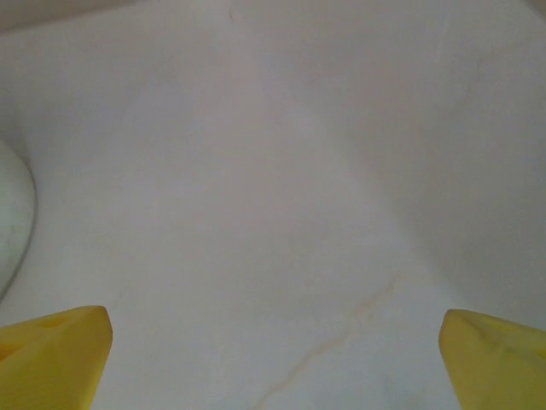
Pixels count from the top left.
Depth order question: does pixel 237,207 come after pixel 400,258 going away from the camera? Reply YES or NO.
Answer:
YES
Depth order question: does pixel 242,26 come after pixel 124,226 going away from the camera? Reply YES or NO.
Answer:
YES
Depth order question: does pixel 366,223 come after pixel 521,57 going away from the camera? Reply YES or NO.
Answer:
NO
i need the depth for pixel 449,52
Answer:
25.9 centimeters
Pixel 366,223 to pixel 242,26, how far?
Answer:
23.7 centimeters
